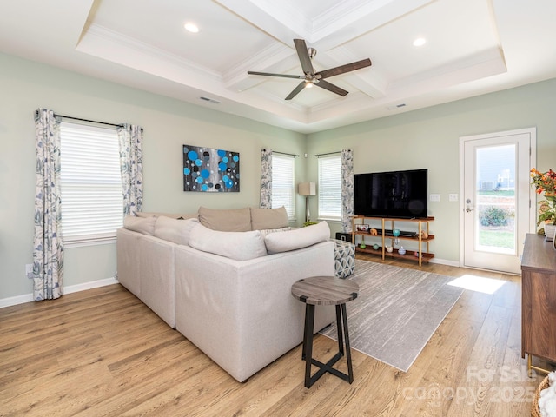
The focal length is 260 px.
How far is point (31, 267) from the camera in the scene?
309 centimetres

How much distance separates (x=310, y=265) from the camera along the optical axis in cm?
210

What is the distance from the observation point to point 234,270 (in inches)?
63.2

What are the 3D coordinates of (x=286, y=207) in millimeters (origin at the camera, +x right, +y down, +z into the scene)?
(198, -31, 6262)

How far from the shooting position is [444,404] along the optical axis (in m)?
1.51

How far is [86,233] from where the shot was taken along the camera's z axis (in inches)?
137

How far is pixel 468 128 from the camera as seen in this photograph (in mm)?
4230

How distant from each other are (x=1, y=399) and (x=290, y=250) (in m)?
1.99

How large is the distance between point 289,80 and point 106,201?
10.8 feet

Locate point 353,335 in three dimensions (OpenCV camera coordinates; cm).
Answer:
(65, 110, 226)

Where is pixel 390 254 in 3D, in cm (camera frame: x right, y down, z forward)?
(215, 89, 498)

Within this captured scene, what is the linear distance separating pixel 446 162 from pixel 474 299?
2.42m

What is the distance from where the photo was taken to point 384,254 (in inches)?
190

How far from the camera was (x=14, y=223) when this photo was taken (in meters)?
3.00

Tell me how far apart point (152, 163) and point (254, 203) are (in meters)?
2.13

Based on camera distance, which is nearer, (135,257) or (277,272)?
(277,272)

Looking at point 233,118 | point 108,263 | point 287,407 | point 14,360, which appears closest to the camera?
point 287,407

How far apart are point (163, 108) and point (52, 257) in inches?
101

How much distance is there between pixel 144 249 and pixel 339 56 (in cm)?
325

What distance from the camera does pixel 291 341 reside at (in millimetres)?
1958

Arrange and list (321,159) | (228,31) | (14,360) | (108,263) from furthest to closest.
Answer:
(321,159)
(108,263)
(228,31)
(14,360)

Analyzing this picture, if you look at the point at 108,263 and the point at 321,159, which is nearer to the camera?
the point at 108,263

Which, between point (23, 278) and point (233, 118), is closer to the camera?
point (23, 278)
